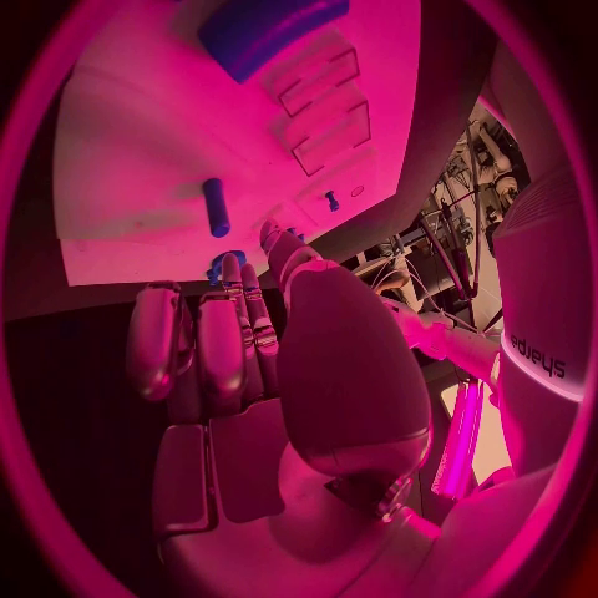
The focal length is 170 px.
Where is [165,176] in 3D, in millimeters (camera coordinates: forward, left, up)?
(95, 101, 76)

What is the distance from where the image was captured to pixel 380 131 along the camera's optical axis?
13.1cm

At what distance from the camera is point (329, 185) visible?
0.19m

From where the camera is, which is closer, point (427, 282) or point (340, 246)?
point (340, 246)

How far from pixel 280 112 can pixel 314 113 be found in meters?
0.03

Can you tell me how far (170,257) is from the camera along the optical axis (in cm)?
18.9

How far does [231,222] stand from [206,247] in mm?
55

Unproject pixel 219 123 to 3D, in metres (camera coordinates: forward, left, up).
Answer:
(0.085, 0.051, 0.096)

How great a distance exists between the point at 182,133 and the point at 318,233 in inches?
11.18

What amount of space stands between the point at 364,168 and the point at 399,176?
0.344 feet

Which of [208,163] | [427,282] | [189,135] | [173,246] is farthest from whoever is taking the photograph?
[427,282]

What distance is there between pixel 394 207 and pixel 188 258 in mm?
447

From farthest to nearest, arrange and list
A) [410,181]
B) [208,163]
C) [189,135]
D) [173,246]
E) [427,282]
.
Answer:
[427,282], [410,181], [173,246], [208,163], [189,135]

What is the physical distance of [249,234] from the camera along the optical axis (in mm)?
235

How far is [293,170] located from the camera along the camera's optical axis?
154 mm

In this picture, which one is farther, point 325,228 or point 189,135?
point 325,228

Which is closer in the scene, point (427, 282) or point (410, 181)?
point (410, 181)

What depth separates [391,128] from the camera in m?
0.13

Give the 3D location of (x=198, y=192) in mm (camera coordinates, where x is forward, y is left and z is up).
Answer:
(128, 87, 77)

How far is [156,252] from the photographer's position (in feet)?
0.54

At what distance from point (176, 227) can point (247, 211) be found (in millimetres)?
83

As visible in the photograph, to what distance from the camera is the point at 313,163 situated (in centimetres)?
13.3

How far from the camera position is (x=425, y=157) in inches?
7.48
